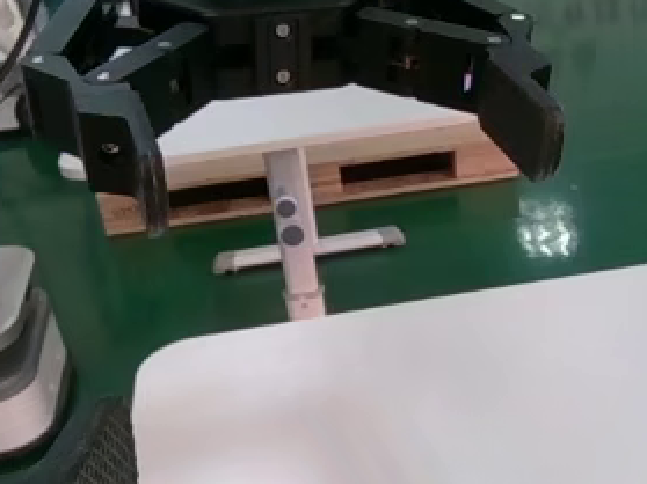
### Could you estimate how far pixel (226, 397) is from the camera?
A) 32.9cm
B) 77.0cm
C) 21.5cm
D) 50.3cm
B)

### What's the camera depth reading for pixel (458, 448)?
A) 69.6cm
B) 36.4cm
C) 19.0cm
D) 133.2cm
A)

### What's the range from the camera to pixel (462, 334)?
A) 132.2cm
B) 51.4cm
C) 82.4cm
C)

### How far is pixel (576, 348) away from pixel (462, 334)?
A) 9.3cm
B) 6.2cm
C) 2.7cm
D) 4.1cm
A)

